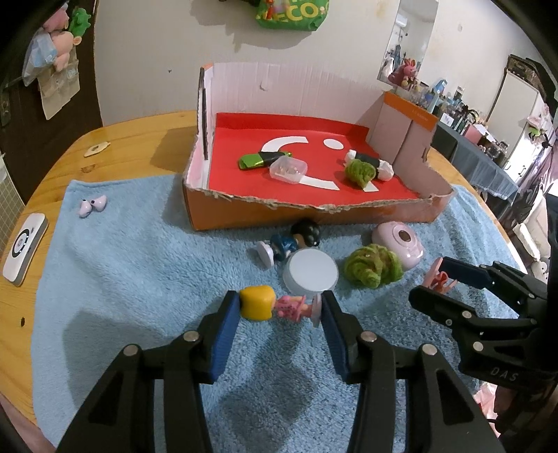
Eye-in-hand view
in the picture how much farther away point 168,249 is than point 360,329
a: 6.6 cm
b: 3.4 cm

a

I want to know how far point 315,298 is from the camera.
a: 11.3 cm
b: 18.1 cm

a

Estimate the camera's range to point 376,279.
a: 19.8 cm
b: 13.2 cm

b

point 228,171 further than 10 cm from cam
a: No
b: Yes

b

